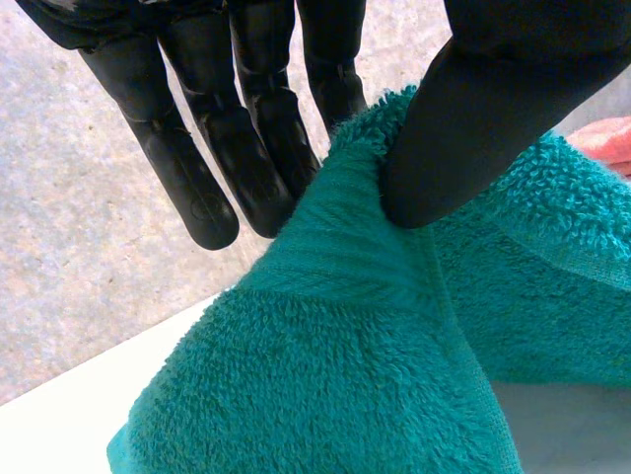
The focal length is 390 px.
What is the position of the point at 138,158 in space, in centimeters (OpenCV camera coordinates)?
(-27.4, -12.6, 59.3)

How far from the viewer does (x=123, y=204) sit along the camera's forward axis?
0.59m

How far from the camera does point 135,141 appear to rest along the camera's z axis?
58.9cm

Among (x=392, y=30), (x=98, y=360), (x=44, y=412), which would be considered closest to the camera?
(x=44, y=412)

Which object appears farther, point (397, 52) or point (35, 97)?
point (397, 52)

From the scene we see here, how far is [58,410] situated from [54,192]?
0.966 feet

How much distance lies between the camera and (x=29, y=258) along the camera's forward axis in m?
0.54

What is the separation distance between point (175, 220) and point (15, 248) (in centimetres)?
21.7

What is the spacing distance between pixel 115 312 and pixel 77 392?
0.428 ft

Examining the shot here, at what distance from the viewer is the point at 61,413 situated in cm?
47.5

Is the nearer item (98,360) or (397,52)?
(98,360)

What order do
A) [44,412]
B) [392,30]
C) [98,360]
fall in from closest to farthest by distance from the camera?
[44,412], [98,360], [392,30]

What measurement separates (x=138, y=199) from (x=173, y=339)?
0.727ft

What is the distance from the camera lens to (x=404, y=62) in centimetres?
80.9

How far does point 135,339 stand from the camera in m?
0.61

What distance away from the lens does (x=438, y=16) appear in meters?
0.84

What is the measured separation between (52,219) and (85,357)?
218mm

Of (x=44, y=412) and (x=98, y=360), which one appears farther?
(x=98, y=360)

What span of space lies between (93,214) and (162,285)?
5.98 inches

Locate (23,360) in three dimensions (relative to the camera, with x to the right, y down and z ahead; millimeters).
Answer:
(-427, 176, 558)

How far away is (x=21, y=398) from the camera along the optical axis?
0.55 metres

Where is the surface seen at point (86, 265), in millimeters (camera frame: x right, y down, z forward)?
(-347, 38, 580)

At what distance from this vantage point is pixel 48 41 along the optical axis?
0.52 m
